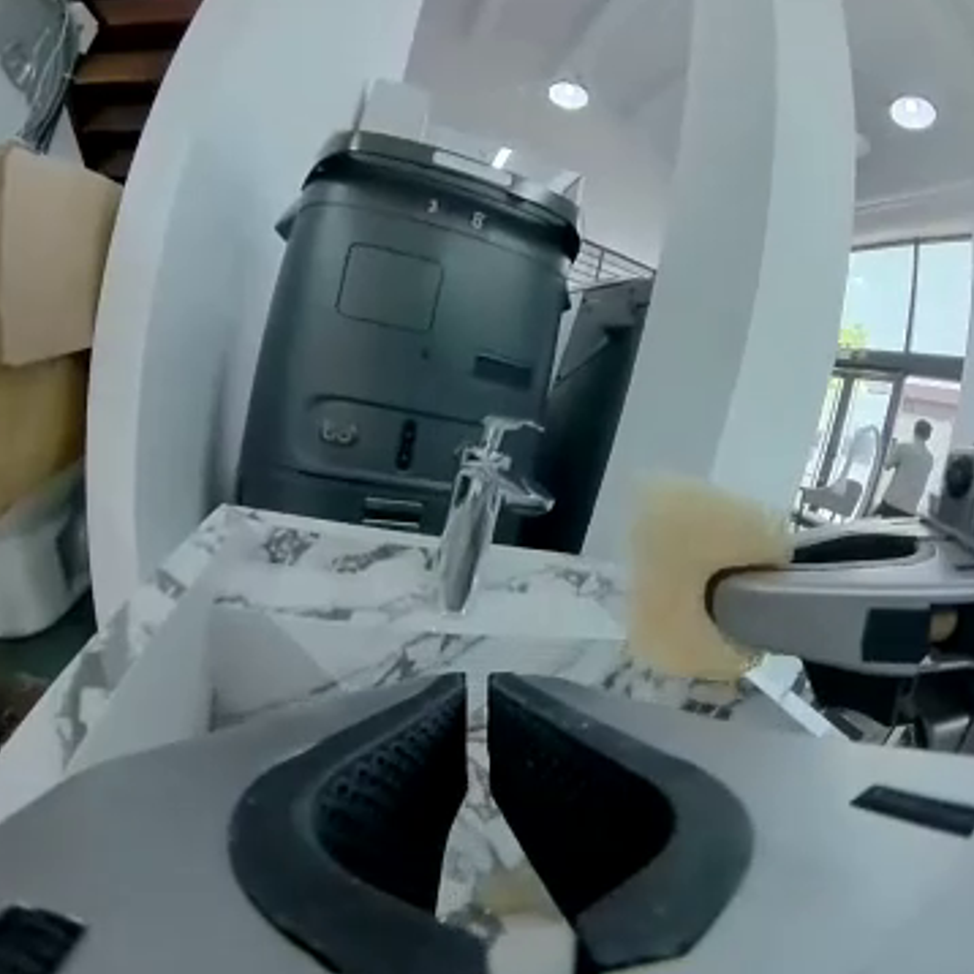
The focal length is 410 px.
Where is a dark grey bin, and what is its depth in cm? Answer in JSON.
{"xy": [412, 327], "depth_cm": 66.7}
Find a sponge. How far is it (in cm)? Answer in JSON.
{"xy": [689, 578], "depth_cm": 14.6}
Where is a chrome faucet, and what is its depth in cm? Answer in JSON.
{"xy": [482, 501], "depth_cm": 34.0}
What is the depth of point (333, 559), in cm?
37.5
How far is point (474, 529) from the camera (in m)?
0.35
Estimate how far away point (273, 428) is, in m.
0.67
